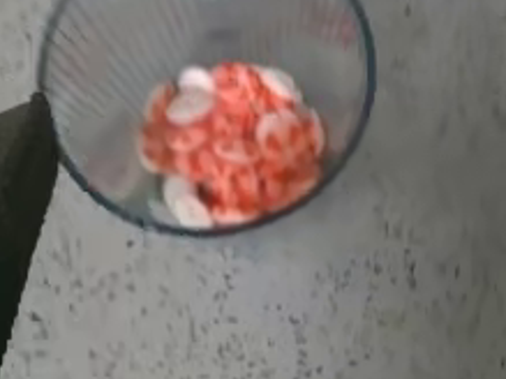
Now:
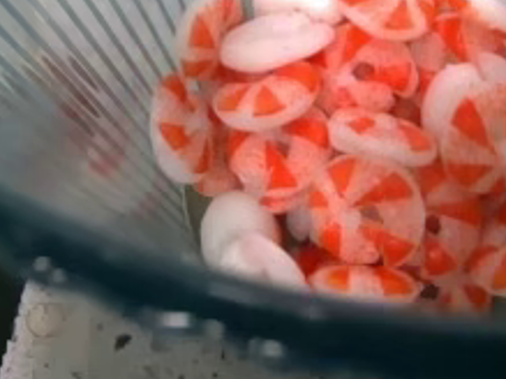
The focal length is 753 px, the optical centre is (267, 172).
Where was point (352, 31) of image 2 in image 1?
[223, 101]
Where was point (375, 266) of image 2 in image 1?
[238, 204]
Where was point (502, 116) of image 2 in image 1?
[286, 138]
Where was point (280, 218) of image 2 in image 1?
[197, 184]
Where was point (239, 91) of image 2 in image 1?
[175, 133]
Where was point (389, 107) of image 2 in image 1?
[241, 135]
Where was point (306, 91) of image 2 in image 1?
[204, 132]
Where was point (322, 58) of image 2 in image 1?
[210, 115]
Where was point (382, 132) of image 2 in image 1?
[236, 149]
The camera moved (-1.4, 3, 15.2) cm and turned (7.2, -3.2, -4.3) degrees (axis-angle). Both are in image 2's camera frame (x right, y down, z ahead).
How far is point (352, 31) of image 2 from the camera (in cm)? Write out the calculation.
Match in image 1: (223, 101)
Lens distortion: small
With the camera's turn undone = (223, 101) rotated by (-7.2, 3.2, 4.3) degrees = (267, 194)
Shift in y = 194 - 31 = 163 px
Pixels from centre = 194 - 172 = 22 px
Depth = (focal length * move down - pixels from centre * move ahead) / shift = (753 * 3 - 22 * 15.2) / 163 = (2259 - 334.4) / 163 = 1924.6 / 163 = 11.8 cm
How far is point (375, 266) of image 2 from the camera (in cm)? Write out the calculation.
Match in image 1: (238, 204)
Lens distortion: small
With the camera's turn undone = (238, 204) rotated by (-7.2, 3.2, 4.3) degrees = (274, 299)
Shift in x = 274 - 375 = -101 px
Pixels from centre = 274 - 267 = 7 px
Depth = (focal length * move right - pixels from centre * move ahead) / shift = (753 * (-1.4) - 7 * 15.2) / (-101) = (-1054.2 - 106.4) / (-101) = -1160.6 / (-101) = 11.5 cm
